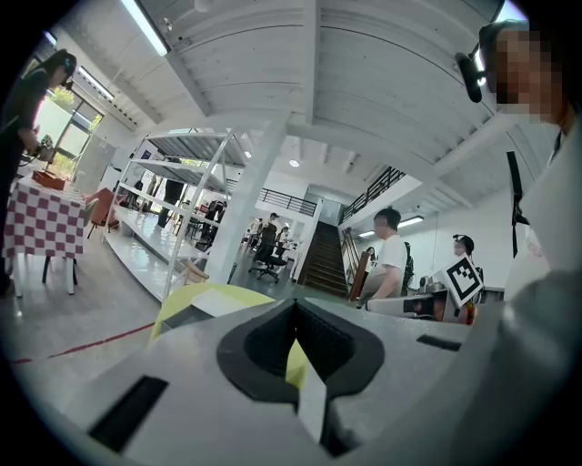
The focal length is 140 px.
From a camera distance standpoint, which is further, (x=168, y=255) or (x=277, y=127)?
(x=277, y=127)

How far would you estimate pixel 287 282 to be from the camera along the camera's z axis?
2965mm

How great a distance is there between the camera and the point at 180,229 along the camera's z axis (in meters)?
0.975

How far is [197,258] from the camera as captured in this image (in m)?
1.271

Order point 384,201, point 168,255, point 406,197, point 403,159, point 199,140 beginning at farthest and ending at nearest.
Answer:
point 384,201
point 406,197
point 403,159
point 199,140
point 168,255

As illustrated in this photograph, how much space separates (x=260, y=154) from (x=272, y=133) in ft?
1.257

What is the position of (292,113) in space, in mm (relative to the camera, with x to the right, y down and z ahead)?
(-17, -1731, 1684)

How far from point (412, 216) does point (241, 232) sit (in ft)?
12.719

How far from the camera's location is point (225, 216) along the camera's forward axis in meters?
1.445

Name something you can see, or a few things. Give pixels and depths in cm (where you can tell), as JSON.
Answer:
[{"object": "table", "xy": [177, 307]}, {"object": "pillar", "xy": [244, 202], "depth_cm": 146.2}]

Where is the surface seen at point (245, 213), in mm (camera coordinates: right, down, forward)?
(-556, -188, 1524)

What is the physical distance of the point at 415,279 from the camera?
2462 mm

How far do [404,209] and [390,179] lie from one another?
0.922 metres

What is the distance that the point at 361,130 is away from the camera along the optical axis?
159.7 centimetres

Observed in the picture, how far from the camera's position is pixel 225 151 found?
144.7cm

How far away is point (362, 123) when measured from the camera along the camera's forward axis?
148.6cm

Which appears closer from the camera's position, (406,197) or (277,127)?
(277,127)

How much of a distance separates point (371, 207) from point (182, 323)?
4.211m
